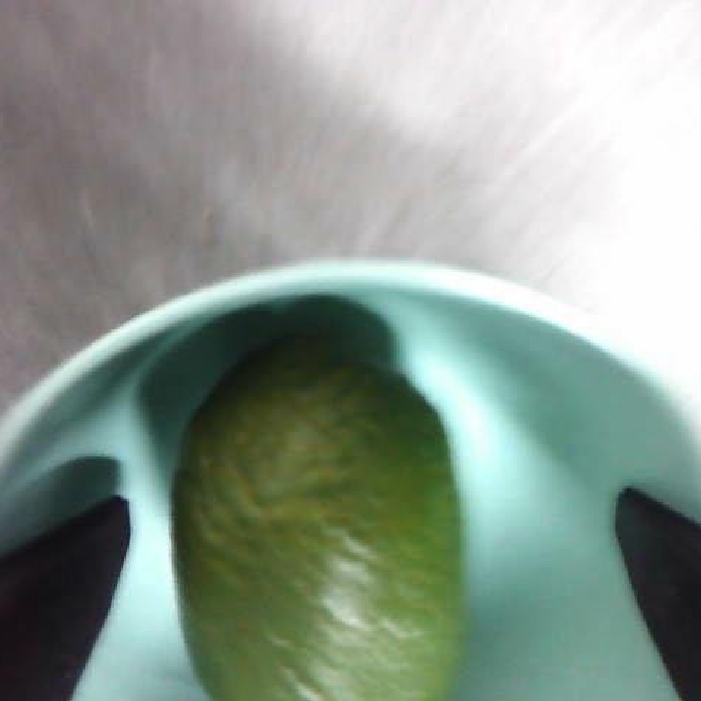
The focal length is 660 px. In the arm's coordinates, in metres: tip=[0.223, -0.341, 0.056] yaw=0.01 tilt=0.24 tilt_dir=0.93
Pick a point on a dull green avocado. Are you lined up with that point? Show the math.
Dull green avocado: at (319, 542)
Going straight down, the gripper lands at: (381, 510)
Offset right in the picture ≈ -0.013 m
Offset up in the picture ≈ 0.002 m
Picture right, in the arm's axes = (cos(yaw), sin(yaw)) = (cos(0.01), sin(0.01)) = (1.000, 0.010)
Picture up, in the arm's axes = (-sin(yaw), cos(yaw)) = (-0.010, 1.000)
Move = offset right × picture right + offset up × picture up = -0.013 × (1.000, 0.010) + 0.002 × (-0.010, 1.000) = (-0.013, 0.002) m
Target = tip + move = (0.223, -0.341) + (-0.013, 0.002) = (0.210, -0.339) m
Length of the move = √((-0.013)² + 0.002²) = 0.013 m
Lined up (within 0.02 m)? 0.013 < 0.02, so yes
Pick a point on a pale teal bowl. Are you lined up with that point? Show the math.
Pale teal bowl: at (541, 440)
Going straight down, the gripper lands at: (381, 510)
Offset right in the picture ≈ 0.038 m
Offset up in the picture ≈ 0.006 m
Picture right, in the arm's axes = (cos(yaw), sin(yaw)) = (cos(0.01), sin(0.01)) = (1.000, 0.010)
Picture up, in the arm's axes = (-sin(yaw), cos(yaw)) = (-0.010, 1.000)
Move = offset right × picture right + offset up × picture up = 0.038 × (1.000, 0.010) + 0.006 × (-0.010, 1.000) = (0.038, 0.006) m
Target = tip + move = (0.223, -0.341) + (0.038, 0.006) = (0.261, -0.335) m
Length of the move = √(0.038² + 0.006²) = 0.038 m
Lined up (within 0.02 m)? 0.038 ≥ 0.02, so no
